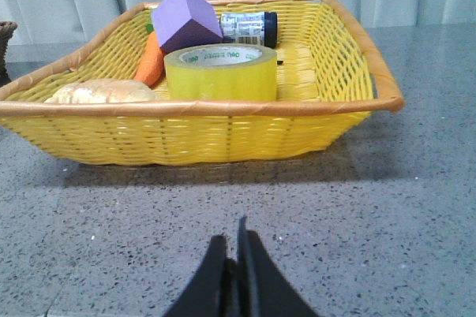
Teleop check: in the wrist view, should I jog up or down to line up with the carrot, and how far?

17 mm up

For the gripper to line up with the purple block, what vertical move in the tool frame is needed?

63 mm up

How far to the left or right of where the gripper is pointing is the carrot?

101 mm to the left

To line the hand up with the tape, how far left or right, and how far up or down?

11 mm to the left, then 22 mm up

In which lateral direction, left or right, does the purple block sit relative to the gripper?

left

